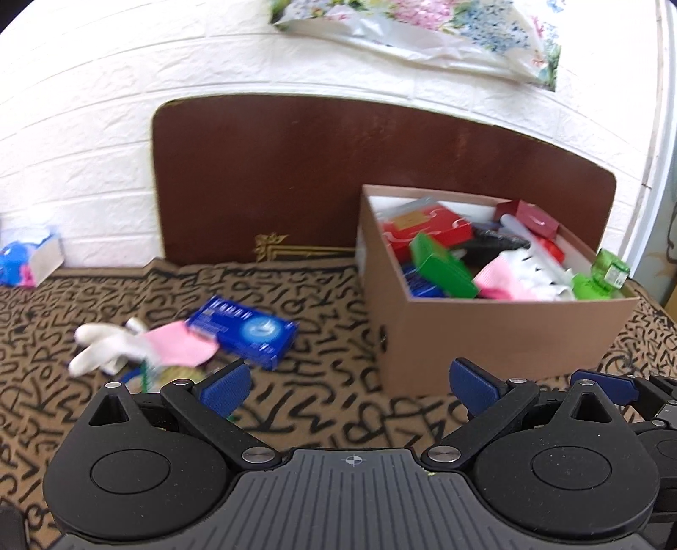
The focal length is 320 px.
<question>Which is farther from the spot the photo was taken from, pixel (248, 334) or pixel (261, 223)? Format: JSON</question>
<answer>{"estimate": "pixel (261, 223)"}</answer>
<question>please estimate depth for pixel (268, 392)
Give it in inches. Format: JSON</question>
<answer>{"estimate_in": 10.6}</answer>
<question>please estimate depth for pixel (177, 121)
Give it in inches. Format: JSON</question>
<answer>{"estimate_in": 13.6}</answer>
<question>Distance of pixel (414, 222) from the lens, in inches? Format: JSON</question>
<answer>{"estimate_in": 14.0}</answer>
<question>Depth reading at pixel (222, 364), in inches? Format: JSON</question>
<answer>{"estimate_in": 11.3}</answer>
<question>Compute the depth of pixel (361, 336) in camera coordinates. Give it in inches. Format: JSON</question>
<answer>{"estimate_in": 13.8}</answer>
